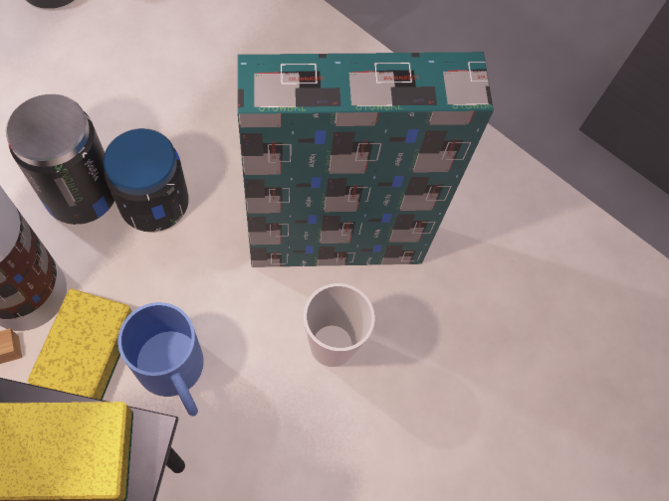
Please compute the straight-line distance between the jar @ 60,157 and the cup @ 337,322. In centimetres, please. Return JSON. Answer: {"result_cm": 32.4}
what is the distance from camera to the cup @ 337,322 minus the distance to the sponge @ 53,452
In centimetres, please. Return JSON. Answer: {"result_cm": 29.4}
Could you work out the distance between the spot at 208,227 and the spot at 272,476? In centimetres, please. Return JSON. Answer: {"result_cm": 28.2}
